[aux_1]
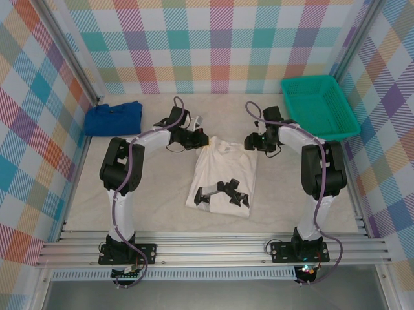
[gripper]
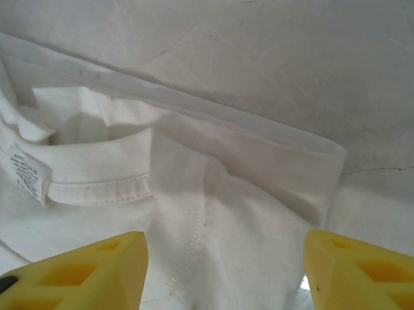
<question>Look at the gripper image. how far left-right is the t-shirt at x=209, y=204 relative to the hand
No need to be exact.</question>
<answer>left: 6 mm</answer>
